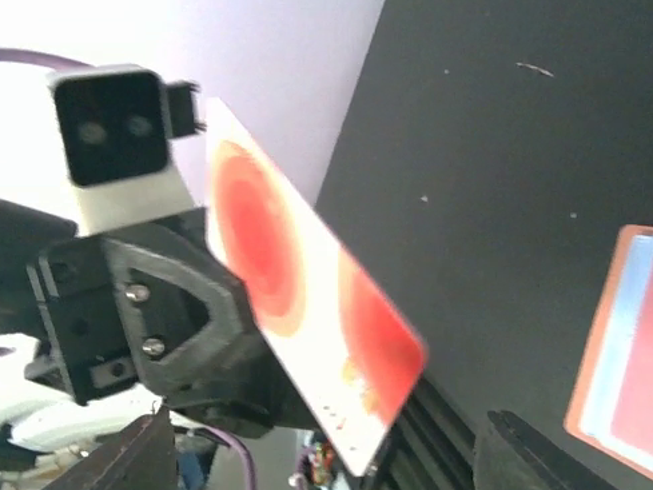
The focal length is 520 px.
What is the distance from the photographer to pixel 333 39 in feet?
2.241

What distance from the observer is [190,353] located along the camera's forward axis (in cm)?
17.6

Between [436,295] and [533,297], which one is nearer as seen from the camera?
[533,297]

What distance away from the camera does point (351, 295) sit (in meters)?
0.100

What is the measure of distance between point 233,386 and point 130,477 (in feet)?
0.462

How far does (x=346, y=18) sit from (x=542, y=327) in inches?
20.60

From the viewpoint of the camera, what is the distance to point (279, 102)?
0.688 m

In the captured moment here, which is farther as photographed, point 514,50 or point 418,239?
point 418,239

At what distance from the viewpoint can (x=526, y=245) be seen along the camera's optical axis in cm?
31.7

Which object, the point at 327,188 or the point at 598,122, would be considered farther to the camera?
the point at 327,188

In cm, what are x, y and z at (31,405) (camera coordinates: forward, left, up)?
(40.6, 23.7, -12.9)

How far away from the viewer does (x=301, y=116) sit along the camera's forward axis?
70.1cm

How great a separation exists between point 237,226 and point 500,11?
35.0 cm

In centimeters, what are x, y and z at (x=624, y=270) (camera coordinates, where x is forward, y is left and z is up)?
(24.4, -13.8, -1.2)

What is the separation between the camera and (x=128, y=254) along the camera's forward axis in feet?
0.613

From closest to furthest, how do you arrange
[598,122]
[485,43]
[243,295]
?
[243,295] < [598,122] < [485,43]

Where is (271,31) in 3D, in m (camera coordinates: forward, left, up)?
(0.659, 0.069, 0.268)

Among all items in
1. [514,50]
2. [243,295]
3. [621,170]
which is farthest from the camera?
[514,50]

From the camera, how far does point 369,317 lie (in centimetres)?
9.7

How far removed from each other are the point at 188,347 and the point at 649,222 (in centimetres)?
21.7

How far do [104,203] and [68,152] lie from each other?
0.96 inches

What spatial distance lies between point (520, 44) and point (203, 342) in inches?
12.52

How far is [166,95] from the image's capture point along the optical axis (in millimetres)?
206
